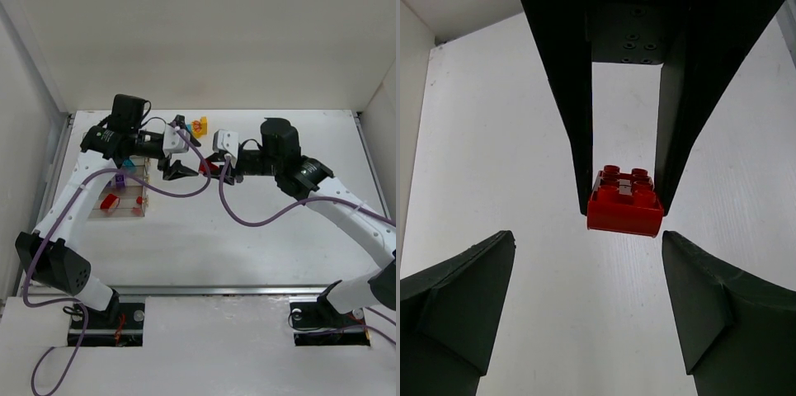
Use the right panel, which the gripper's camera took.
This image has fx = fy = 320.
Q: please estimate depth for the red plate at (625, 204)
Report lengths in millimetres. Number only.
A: 141
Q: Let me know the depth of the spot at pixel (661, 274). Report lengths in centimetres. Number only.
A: 42.9
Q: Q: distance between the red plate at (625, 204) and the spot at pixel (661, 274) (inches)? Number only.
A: 12.3
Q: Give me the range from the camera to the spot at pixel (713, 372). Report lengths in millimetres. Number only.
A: 85
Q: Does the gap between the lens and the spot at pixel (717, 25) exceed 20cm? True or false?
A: False
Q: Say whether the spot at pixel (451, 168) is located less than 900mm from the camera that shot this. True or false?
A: True
